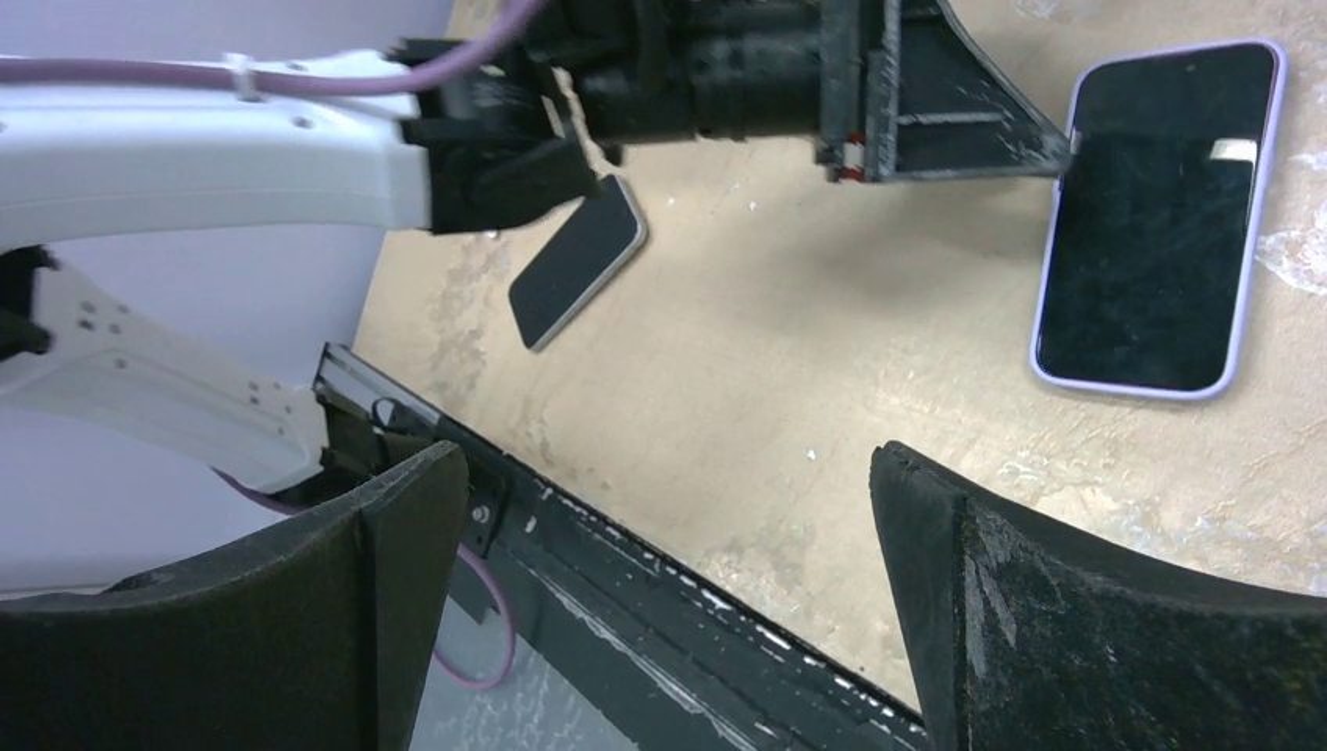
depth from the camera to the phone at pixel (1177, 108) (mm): 285
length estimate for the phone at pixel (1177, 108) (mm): 150
